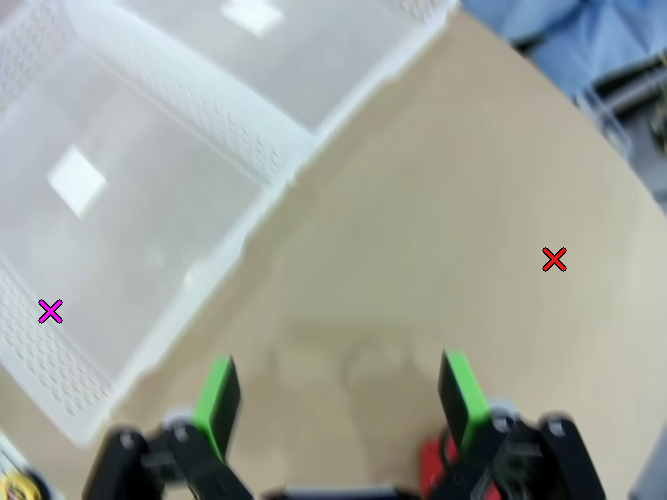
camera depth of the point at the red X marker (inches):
12
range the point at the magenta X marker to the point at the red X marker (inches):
16
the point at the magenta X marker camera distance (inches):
9
